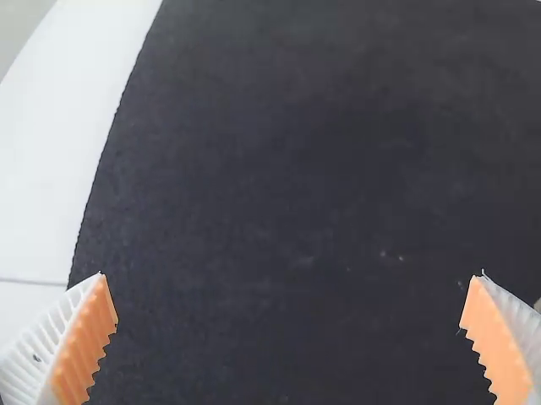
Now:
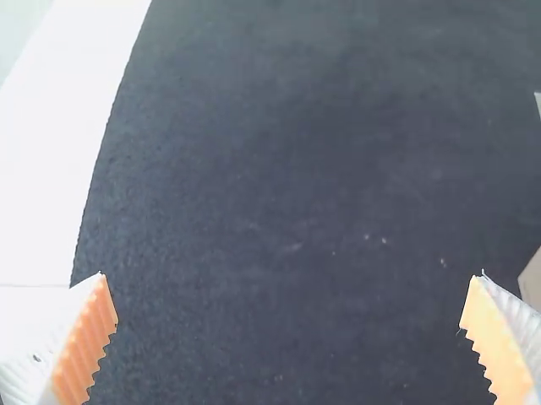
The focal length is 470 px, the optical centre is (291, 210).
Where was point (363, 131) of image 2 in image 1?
[382, 139]
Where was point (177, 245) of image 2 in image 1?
[183, 251]
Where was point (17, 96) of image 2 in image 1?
[23, 81]
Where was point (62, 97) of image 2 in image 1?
[70, 85]
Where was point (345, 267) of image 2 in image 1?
[357, 283]
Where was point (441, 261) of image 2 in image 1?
[458, 282]
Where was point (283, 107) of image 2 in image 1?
[300, 109]
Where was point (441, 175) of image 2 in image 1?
[460, 190]
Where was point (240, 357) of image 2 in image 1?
[244, 372]
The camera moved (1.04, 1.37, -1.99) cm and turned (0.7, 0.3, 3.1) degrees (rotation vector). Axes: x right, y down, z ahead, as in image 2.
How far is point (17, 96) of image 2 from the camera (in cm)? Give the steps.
Match in image 1: (23, 81)
Lens distortion: too large to triangulate
Depth ≈ 61.8 cm
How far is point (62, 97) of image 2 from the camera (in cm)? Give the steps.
Match in image 1: (70, 85)
Lens distortion: too large to triangulate
Depth ≈ 59.9 cm
